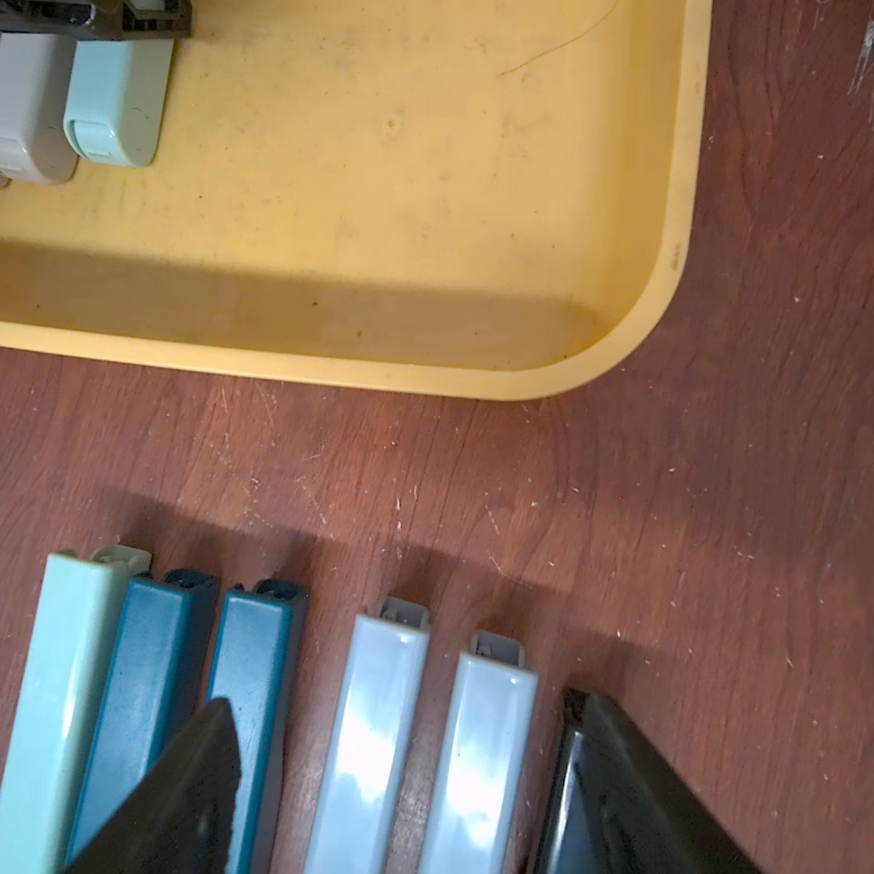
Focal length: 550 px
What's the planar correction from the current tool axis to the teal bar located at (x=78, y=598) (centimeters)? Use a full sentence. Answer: The in-plane displacement from the gripper axis to the teal bar located at (x=78, y=598) amounts to 12.9 centimeters to the left and 6.0 centimeters down.
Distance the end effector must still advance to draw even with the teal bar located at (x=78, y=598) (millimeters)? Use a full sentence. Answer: For the fingertips to be even with the teal bar located at (x=78, y=598), the arm must advance 93 millimeters.
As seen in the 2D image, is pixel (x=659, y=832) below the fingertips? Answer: Yes.
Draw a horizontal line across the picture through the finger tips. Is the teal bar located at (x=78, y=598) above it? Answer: Yes.
